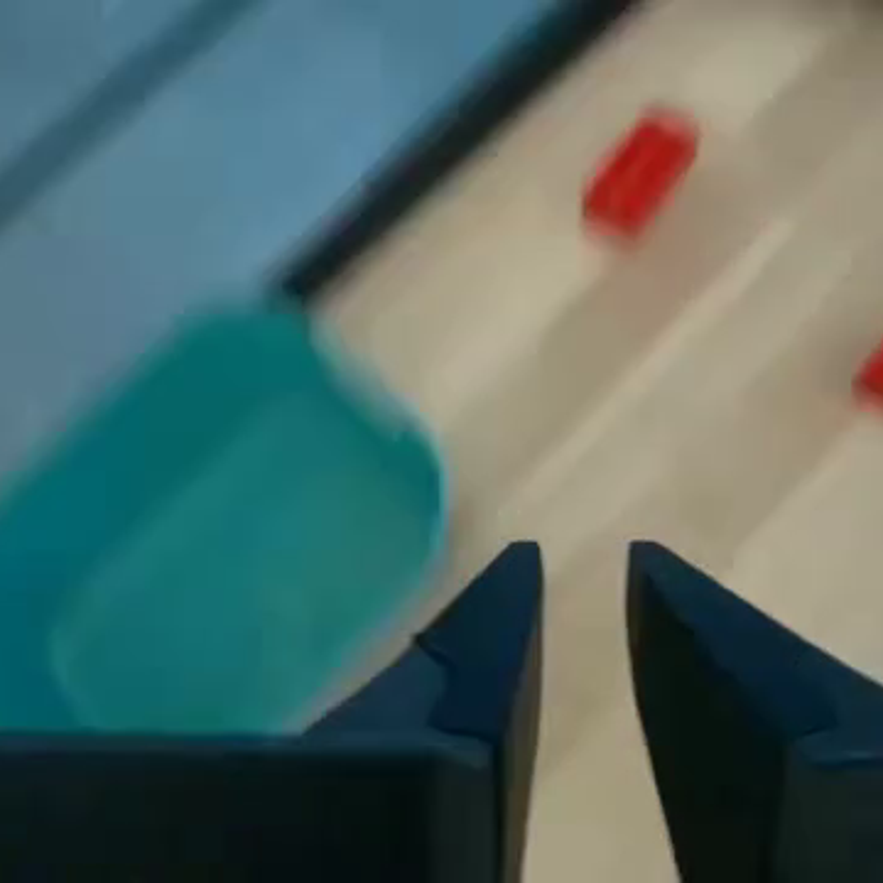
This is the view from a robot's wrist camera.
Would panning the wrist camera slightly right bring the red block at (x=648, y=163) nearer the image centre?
yes

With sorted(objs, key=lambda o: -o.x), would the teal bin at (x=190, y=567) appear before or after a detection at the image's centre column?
after

